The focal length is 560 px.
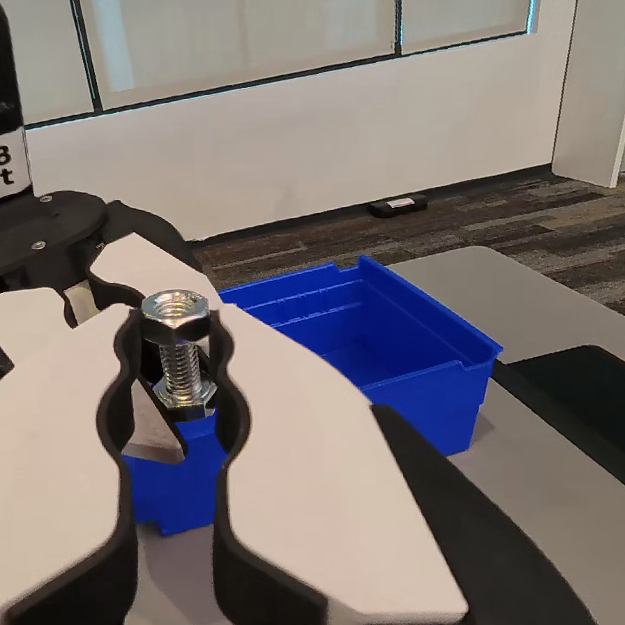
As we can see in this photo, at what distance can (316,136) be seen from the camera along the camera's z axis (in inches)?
120.31

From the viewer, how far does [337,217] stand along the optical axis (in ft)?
10.765

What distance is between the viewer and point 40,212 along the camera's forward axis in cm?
21.4

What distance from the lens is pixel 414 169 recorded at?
334.8 centimetres

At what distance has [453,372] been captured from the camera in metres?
0.440

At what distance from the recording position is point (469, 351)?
48.2 cm
